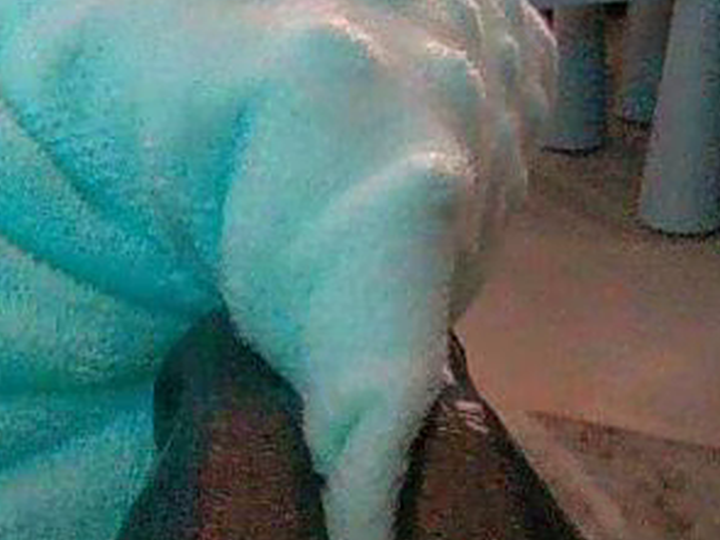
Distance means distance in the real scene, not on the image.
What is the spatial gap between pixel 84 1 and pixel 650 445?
0.745 metres

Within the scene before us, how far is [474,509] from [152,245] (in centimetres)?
4.8

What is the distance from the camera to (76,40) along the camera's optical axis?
102 millimetres

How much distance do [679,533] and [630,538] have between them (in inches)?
1.34

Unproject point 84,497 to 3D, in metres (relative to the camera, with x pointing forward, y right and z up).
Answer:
(0.096, -0.027, -0.023)

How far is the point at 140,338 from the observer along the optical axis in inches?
4.01

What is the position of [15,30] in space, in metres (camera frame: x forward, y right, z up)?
(0.108, -0.038, 0.027)

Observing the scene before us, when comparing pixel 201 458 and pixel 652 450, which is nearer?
pixel 201 458

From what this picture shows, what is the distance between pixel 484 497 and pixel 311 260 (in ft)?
0.075

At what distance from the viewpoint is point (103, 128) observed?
9.8 centimetres

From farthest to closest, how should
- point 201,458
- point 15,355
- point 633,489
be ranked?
1. point 633,489
2. point 15,355
3. point 201,458

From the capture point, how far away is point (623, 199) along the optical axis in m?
1.175

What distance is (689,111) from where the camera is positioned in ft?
3.369

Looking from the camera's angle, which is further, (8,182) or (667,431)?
(667,431)

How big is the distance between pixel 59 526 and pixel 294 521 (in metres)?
0.039

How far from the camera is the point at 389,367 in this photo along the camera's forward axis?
0.236 ft

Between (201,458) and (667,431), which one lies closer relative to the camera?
(201,458)

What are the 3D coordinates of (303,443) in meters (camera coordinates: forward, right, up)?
(0.072, -0.004, -0.013)

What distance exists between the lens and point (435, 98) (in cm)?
9.7

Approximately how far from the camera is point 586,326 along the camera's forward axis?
0.931 metres

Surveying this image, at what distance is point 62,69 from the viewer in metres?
0.101

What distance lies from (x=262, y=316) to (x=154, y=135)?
0.022 metres

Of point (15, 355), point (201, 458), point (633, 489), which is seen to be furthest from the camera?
point (633, 489)
